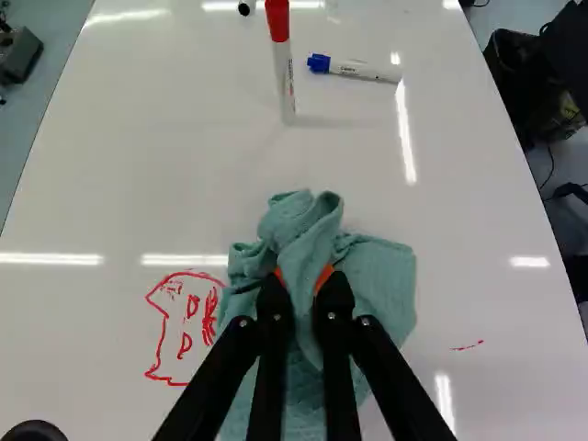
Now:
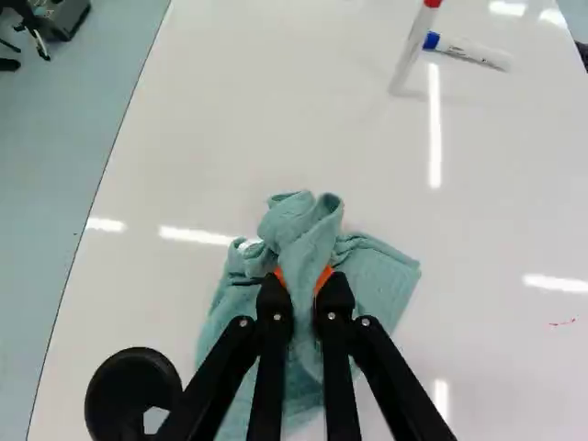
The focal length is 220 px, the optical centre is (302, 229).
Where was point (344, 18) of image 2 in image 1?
[240, 50]
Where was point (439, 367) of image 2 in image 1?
hidden
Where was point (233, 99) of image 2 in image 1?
[125, 146]
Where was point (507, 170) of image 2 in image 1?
[403, 188]
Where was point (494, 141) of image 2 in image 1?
[389, 159]
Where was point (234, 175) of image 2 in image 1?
[124, 226]
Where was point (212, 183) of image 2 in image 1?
[101, 237]
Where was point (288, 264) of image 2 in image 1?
moved
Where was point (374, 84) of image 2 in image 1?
[268, 114]
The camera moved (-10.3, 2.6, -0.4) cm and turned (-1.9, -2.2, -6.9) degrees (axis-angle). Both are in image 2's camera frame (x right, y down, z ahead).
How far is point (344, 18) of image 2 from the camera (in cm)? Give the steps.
In image 1: (240, 50)
Lens distortion: small
With the camera's turn undone = (240, 50) rotated by (1.9, 2.2, 6.9) degrees = (270, 33)
Disparity in x = 270 - 344 = -74 px
Pixels from centre = 270 - 302 = -32 px
Depth = (focal length × move right - pixels from centre × move ahead) / disparity = (220 × (-10.3) - (-32) × (-0.4)) / (-74) = (-2266 - 12.8) / (-74) = -2278.8 / (-74) = 30.8 cm
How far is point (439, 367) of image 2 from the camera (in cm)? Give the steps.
In image 1: hidden, so can't triangulate
Depth by eye ≈ 19.1 cm
